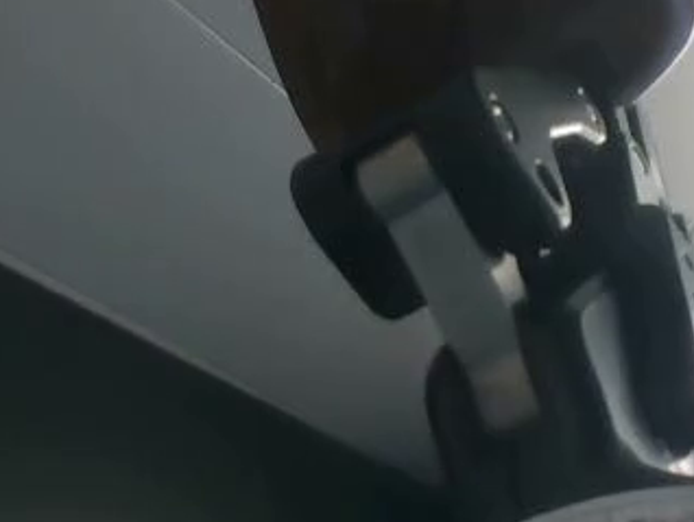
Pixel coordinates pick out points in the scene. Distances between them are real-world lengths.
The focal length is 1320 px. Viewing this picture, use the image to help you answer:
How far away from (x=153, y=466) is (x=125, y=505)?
0.258 feet

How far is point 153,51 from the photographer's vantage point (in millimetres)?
1174

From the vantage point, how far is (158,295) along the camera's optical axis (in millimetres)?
1516

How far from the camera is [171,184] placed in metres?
1.339

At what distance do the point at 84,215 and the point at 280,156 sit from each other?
0.698 ft

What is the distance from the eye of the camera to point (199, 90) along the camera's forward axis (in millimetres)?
1227

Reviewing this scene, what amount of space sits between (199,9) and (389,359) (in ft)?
2.263

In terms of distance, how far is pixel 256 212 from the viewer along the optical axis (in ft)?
4.608

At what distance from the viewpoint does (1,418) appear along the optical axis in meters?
1.385

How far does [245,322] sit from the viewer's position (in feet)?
5.227

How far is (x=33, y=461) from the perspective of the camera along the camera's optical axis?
4.604 ft

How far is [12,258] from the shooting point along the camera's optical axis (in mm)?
1401

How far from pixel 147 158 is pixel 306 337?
1.366ft

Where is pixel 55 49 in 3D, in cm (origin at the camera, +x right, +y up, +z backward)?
(-24.8, 18.1, -115.7)

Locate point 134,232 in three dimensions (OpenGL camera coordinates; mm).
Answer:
(-222, 30, -1405)

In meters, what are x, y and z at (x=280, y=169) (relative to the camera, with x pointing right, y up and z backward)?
(-0.067, 0.092, -1.342)
